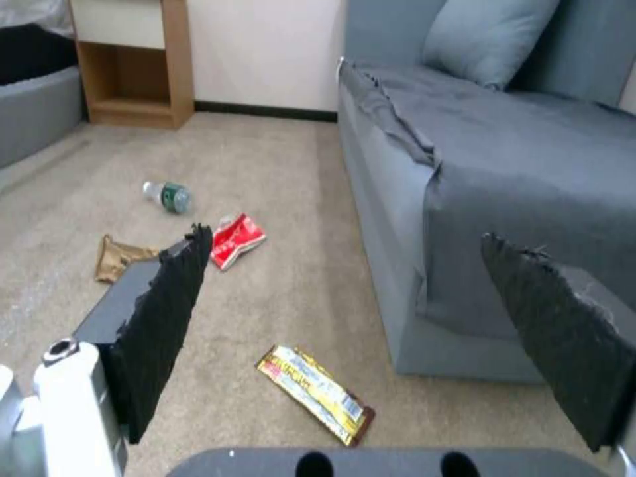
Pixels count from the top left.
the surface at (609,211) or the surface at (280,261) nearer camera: the surface at (609,211)
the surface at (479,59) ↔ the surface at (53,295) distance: 129 cm
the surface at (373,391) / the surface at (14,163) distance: 134 cm
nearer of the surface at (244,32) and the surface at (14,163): the surface at (14,163)
